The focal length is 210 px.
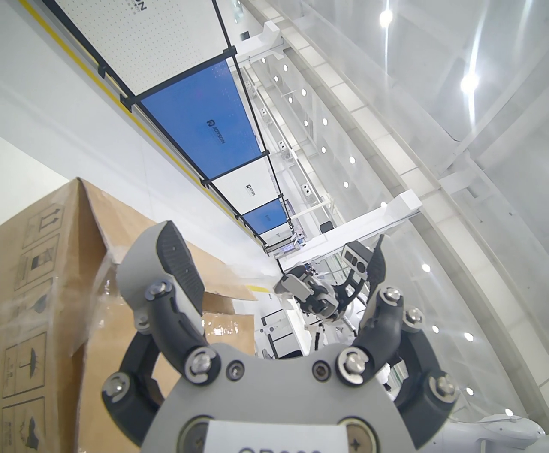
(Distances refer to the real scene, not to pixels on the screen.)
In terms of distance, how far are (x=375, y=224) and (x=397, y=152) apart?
294.5 centimetres

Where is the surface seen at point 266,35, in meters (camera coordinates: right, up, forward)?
(-0.685, 9.052, 9.303)

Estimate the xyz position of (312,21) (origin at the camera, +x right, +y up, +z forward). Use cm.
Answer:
(150.7, 970.4, 915.4)

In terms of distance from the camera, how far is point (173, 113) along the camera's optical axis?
2.11 metres

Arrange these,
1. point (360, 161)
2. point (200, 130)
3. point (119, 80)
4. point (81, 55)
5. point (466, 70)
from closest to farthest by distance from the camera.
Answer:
point (81, 55)
point (119, 80)
point (200, 130)
point (466, 70)
point (360, 161)

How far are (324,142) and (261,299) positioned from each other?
8.52m

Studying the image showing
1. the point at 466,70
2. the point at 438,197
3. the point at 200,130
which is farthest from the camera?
the point at 438,197

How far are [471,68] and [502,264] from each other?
6.01m

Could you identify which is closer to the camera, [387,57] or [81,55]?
[81,55]

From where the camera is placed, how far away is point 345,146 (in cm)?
929.8

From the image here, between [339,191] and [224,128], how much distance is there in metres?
7.91

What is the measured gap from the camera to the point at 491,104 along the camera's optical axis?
16.774 ft

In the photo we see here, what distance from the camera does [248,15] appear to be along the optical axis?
9563 millimetres

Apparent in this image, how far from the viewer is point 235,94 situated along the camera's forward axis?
2180 millimetres

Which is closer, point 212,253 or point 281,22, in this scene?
point 212,253

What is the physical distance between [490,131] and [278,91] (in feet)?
29.91

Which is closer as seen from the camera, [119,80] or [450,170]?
[119,80]

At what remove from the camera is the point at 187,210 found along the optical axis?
88.09 inches

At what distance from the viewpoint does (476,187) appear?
6.67 m

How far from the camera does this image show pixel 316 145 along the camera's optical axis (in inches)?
397.08

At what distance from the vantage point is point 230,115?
93.10 inches

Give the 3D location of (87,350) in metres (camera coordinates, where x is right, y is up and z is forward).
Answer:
(-0.128, -0.082, 0.126)

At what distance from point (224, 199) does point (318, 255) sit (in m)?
4.93
